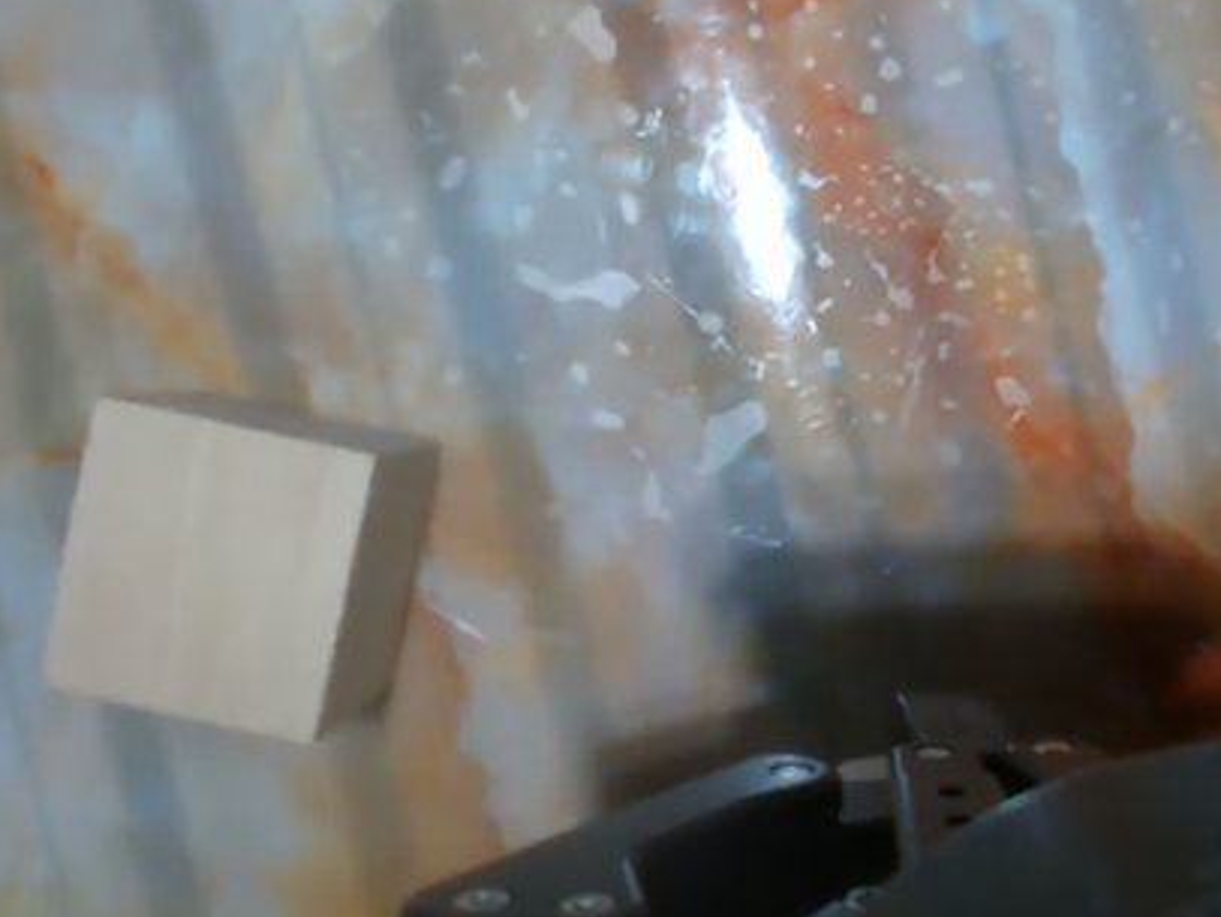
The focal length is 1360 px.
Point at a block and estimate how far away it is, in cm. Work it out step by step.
Location: (254, 506)
Edges: (71, 529), (406, 599)
Size in pixels = sqrt((406 - 71)^2 + (599 - 529)^2) = 342 px
Physical size ≈ 6.2 cm
Distance = focal length * physical size / size in pixels = 1360 * 6.2 / 342 = 24.7 cm
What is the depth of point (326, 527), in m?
0.231
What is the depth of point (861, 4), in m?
0.274
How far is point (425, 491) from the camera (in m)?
0.272
